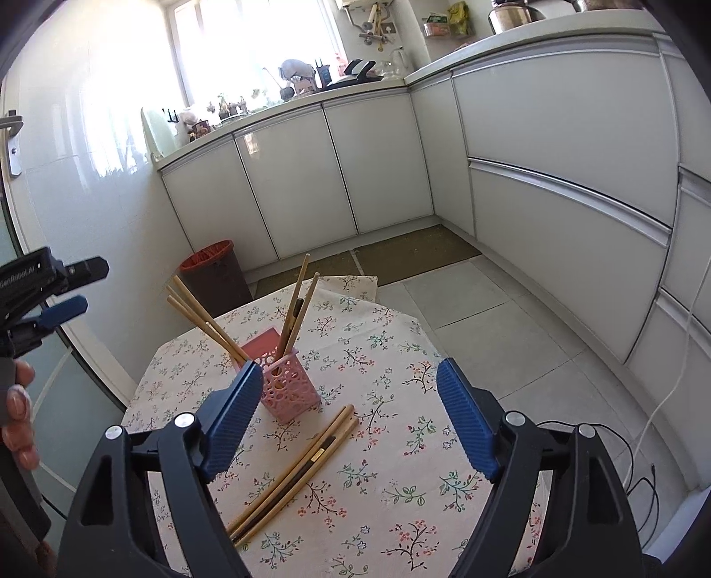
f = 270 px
- the spot at pixel 383,85 depth estimate: 91 cm
- camera depth of the spot at pixel 505,173: 63 cm
- measured depth of the spot at pixel 210,384: 42 cm
- the spot at pixel 449,391 depth estimate: 10 cm
- the spot at pixel 556,126 z-depth: 37 cm
- farther object (the spot at pixel 235,191 | the spot at pixel 270,299): the spot at pixel 235,191
